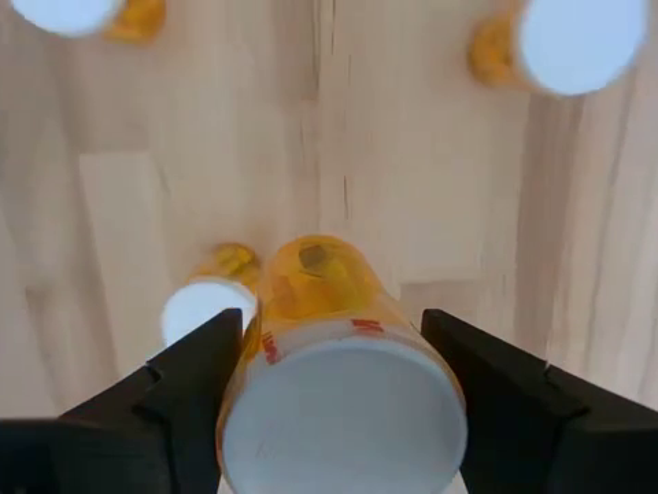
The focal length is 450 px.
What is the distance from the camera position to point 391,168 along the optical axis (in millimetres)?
248

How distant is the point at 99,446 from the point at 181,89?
0.221 m

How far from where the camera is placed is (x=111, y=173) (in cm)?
23.9

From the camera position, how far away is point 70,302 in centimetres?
26.2

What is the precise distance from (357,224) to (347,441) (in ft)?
0.608

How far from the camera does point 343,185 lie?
250 millimetres

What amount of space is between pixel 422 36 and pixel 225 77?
10.3 cm

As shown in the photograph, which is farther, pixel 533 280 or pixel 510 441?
pixel 533 280

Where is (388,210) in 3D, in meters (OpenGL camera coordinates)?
(0.033, 0.021, -0.256)

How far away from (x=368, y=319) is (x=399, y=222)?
0.184 m

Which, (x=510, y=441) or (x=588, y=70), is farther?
(x=588, y=70)

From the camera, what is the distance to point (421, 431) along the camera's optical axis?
7.9cm

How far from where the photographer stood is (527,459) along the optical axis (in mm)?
69

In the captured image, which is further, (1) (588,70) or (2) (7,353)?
(2) (7,353)

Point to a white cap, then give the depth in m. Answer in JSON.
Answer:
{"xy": [343, 413], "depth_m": 0.076}

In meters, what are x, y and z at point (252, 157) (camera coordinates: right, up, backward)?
(-0.042, 0.049, -0.241)

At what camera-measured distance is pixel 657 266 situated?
10.81 inches

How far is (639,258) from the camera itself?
0.895ft
